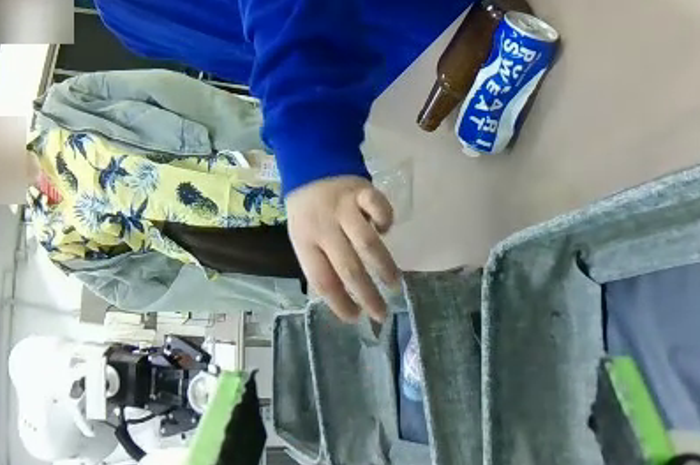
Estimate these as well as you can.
The depth of the brown bottle is 618 mm.
Tip to tip, the blue can measures about 141 mm.
The real-world width of the blue can is close to 54 mm.
Along the camera's viewing axis, the blue can is 530 mm out.
